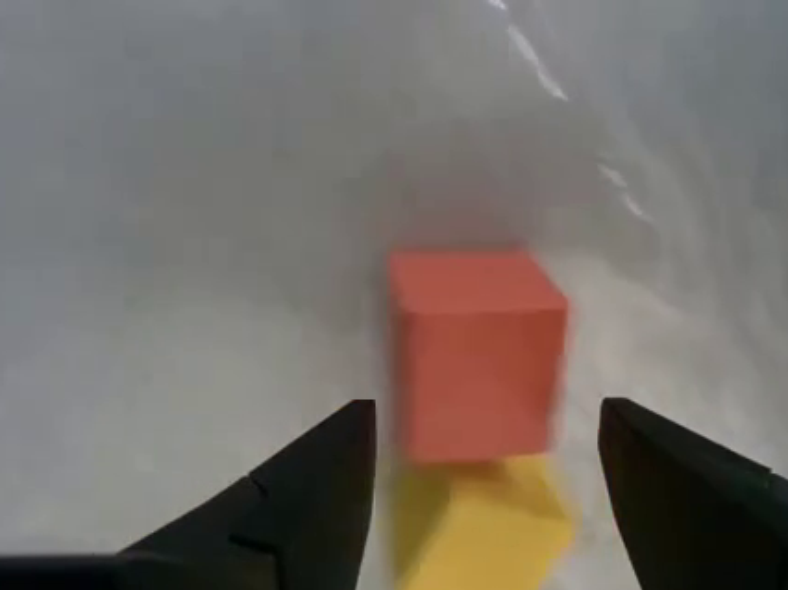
Prompt: For the hand to aim right at the red cube at <480, 306>, up or down according to its camera? Reply in plain English.
Response: Looks like up.

Prompt: Give the distance from the end effector fingertips to the yellow cube at <480, 511>. Reply in plain English.
Response: It's 15 millimeters.

Prompt: distance camera the red cube at <480, 306>
Reply in plain English.
Response: Roughly 99 millimeters.

